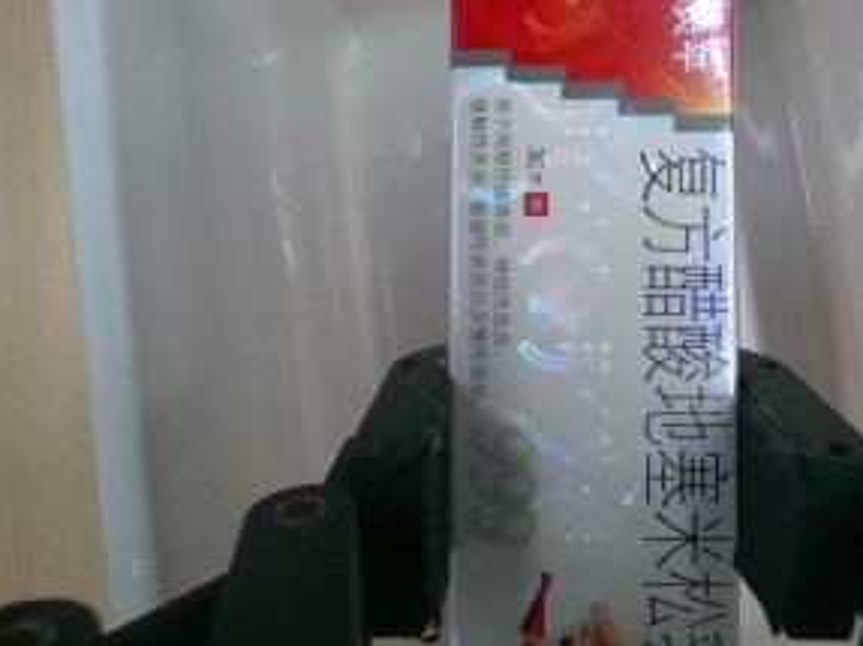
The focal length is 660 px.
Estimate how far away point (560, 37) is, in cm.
8.9
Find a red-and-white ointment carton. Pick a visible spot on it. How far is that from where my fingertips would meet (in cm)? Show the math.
Where the fingertips would meet: pixel (579, 398), depth ≈ 11.2 cm
Red-and-white ointment carton: pixel (590, 301), depth ≈ 9.0 cm
Forward = object depth - fingertip depth = 9.0 - 11.2 = -2.2 cm
Right of the fingertips ≈ 0.0 cm
Down from the fingertips ≈ -1.4 cm
Straight-line distance = √(forward² + right² + down²) = √((-2.2)² + 0.0² + (-1.4)²) = 2.6 cm
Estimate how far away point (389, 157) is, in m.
0.219
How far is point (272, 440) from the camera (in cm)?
21.5
